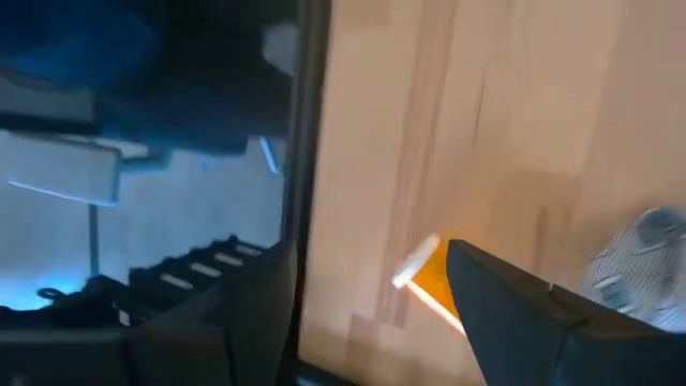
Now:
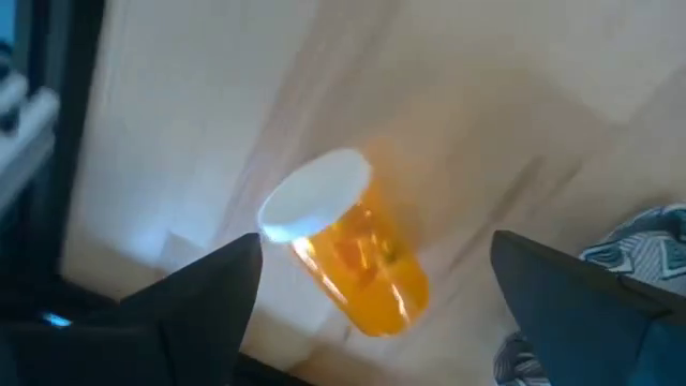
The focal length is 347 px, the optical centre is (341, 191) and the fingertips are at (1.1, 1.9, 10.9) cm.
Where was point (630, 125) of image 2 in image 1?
[585, 174]
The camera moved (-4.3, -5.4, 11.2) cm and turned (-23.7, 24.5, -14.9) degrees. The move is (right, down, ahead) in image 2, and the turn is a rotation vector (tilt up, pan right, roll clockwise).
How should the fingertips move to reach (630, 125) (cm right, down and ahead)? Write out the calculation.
In image 1: (585, 174)
Lens distortion: small
Corrected for the turn = (585, 174) rotated by (23.7, -24.5, 14.9) degrees = (429, 77)
Disparity in x = 429 − 630 = -201 px
Pixels from centre = 429 − 341 = 88 px
Depth = (focal length × move right − pixels from centre × move ahead) ÷ disparity = (347 × (-4.3) − 88 × 11.2) ÷ (-201) = (-1492.1 − 985.6) ÷ (-201) = -2477.7 ÷ (-201) = 12.3 cm
Right of the camera ≈ 10.4 cm
Down from the camera ≈ -2.3 cm
From the fingertips = (right, down, depth) − fingertips = (10.4, -2.3, 12.3) − (1.1, 1.9, 10.9) = (9.3, -4.2, 1.4) cm
Between the fingers? no
